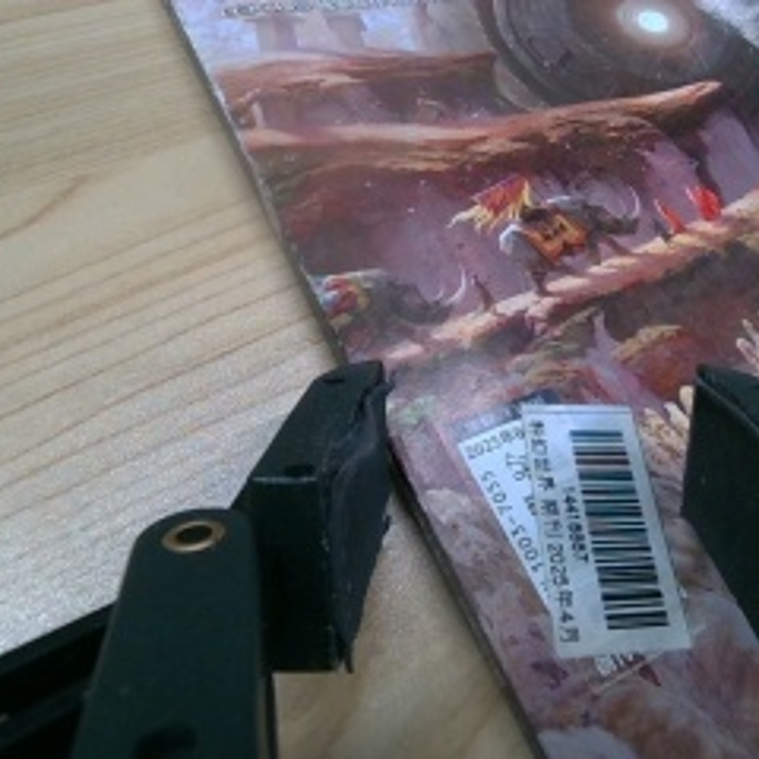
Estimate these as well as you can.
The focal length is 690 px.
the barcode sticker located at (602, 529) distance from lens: 9 cm.
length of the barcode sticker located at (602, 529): 3 cm.
